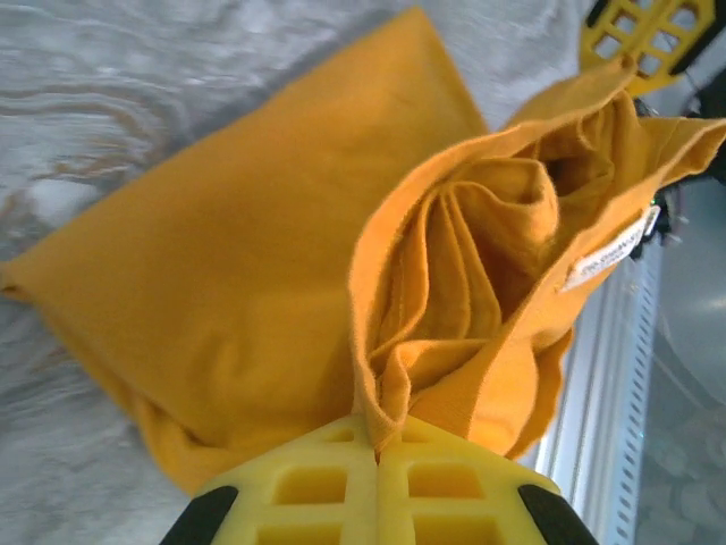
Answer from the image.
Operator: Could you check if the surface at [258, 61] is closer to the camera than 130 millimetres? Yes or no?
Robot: no
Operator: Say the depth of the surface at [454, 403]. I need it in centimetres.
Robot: Close to 9.8 centimetres.
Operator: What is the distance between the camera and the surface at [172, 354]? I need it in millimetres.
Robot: Maybe 163 millimetres.
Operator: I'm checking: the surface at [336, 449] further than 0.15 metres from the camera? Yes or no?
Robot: no
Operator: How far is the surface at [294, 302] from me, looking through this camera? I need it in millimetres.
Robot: It's roughly 191 millimetres from the lens.
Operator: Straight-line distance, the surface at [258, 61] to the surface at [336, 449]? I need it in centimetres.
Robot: Around 20.1 centimetres.
